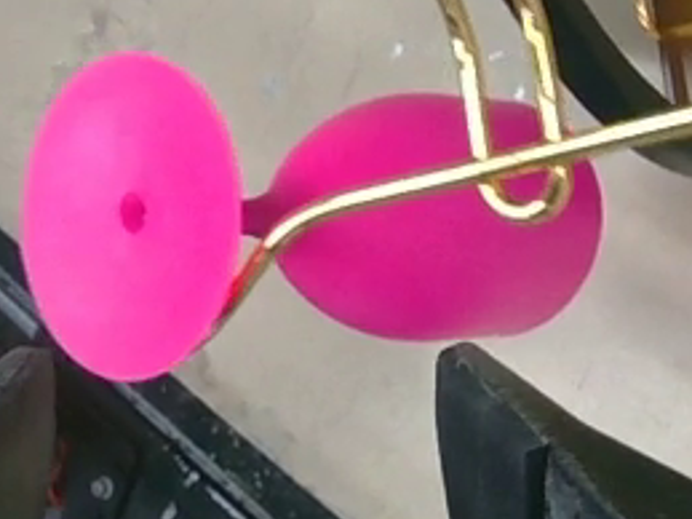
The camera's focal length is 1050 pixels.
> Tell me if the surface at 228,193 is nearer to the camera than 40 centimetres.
yes
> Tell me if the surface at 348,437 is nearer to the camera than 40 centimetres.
no
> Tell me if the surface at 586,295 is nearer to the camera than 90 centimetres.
yes
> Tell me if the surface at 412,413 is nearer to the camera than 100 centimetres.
yes
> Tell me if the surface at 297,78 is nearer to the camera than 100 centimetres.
yes
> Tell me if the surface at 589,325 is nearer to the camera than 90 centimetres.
yes
